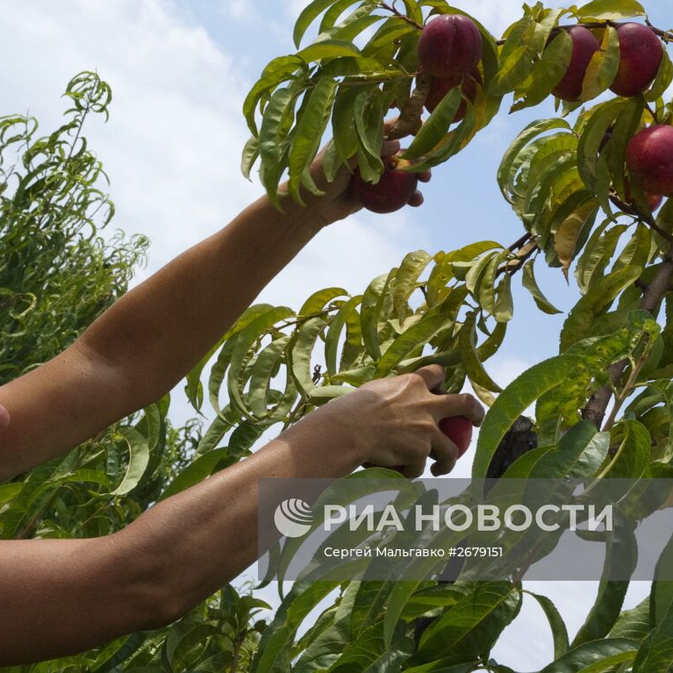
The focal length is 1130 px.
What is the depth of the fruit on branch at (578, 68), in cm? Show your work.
Edge pixels: (585, 26), (568, 101)
Real span ≈ 8.3 cm
Apparent span = √((585 − 568)² + (101 − 26)²) = 77 px
Distance = focal length × real span ÷ apparent span = 1130 × 8.3 ÷ 77 = 121.8 cm
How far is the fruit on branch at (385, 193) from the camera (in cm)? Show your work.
Edge pixels: (351, 193), (419, 180)
Real span ≈ 8.8 cm
Apparent span = √((419 − 351)² + (193 − 180)²) = 69 px
Distance = focal length × real span ÷ apparent span = 1130 × 8.8 ÷ 69 = 144.1 cm
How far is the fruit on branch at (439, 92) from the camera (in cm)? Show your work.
Edge pixels: (426, 96), (476, 96)
Real span ≈ 5.6 cm
Apparent span = 476 − 426 = 50 px
Distance = focal length × real span ÷ apparent span = 1130 × 5.6 ÷ 50 = 126.6 cm
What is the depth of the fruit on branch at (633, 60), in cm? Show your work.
Edge pixels: (633, 22), (633, 96)
Real span ≈ 7.9 cm
Apparent span = 96 − 22 = 74 px
Distance = focal length × real span ÷ apparent span = 1130 × 7.9 ÷ 74 = 120.6 cm
